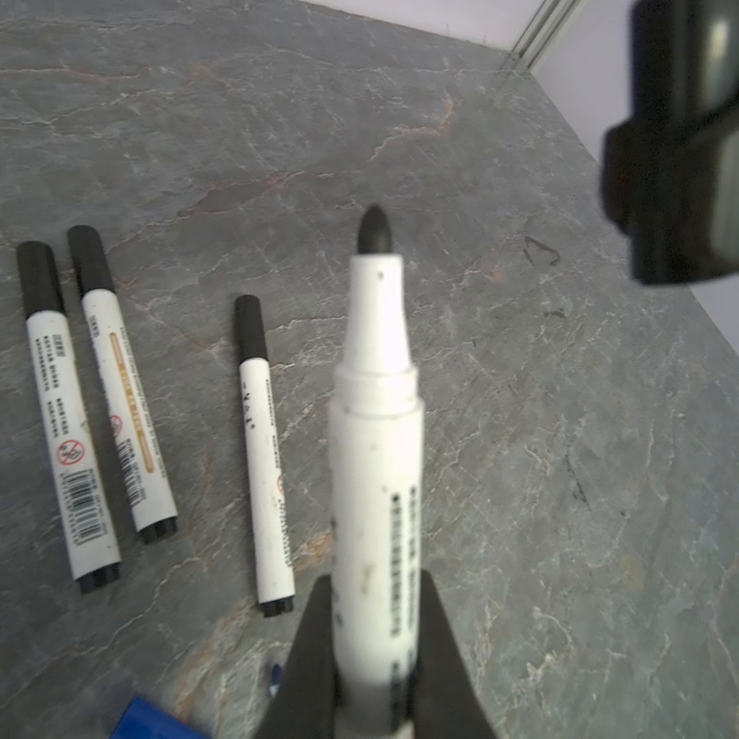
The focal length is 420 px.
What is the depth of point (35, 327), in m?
0.166
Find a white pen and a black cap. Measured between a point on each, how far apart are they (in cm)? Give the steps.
White pen: pixel (374, 411), depth ≈ 5.5 cm
Black cap: pixel (33, 255), depth ≈ 17.7 cm
Difference across the image ≈ 15.1 cm
Depth difference = 17.7 - 5.5 = 12.2 cm
Distance = sqrt(difference across the image^2 + depth difference^2) = sqrt(15.1^2 + 12.2^2) = 19.4 cm
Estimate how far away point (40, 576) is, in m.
0.144
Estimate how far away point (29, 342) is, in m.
0.174
